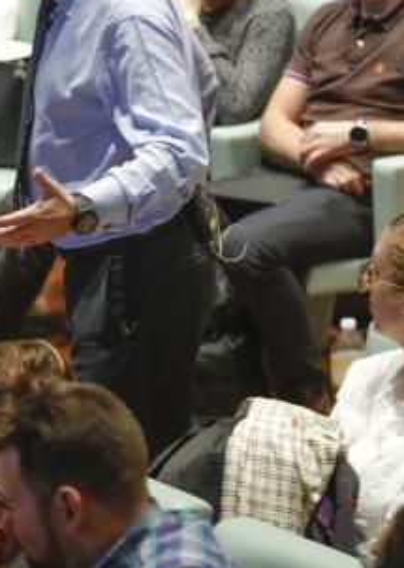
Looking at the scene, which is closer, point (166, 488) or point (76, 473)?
point (76, 473)

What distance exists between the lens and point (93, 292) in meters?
5.21

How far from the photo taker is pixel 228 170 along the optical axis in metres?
7.50

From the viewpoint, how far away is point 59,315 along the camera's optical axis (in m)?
8.44

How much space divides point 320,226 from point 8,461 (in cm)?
343

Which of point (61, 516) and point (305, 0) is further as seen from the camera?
point (305, 0)

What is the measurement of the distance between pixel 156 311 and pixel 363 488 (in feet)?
1.17

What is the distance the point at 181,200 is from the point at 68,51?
0.23 meters

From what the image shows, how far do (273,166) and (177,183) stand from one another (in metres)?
2.59

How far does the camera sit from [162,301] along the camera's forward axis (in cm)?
519

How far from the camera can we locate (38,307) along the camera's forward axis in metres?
8.53

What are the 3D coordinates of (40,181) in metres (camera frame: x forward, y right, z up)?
(4.71, -0.19, 0.12)

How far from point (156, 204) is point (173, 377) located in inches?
18.2

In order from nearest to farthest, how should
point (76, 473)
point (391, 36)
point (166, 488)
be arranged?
point (76, 473) → point (166, 488) → point (391, 36)

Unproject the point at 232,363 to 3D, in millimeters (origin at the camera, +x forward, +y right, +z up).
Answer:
(7227, 53, -142)

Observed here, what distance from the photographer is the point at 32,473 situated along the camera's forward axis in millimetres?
3677

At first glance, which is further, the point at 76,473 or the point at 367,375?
the point at 367,375

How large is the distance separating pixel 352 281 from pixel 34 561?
3.57m

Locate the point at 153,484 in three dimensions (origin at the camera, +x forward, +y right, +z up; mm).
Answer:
(4594, -55, -226)

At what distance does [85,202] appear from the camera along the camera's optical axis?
15.6 ft

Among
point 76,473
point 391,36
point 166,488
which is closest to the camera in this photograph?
point 76,473

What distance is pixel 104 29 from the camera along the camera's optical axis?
16.4ft

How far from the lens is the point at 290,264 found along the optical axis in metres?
7.11
